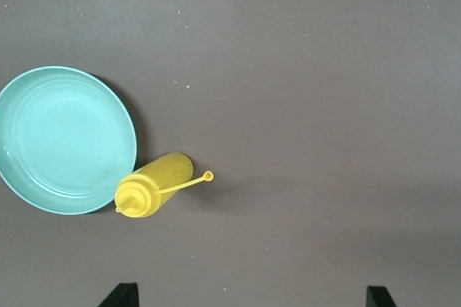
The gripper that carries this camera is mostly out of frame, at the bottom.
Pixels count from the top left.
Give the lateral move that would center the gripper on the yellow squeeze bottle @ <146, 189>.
123 mm to the left
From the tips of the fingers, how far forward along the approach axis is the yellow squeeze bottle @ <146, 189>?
228 mm
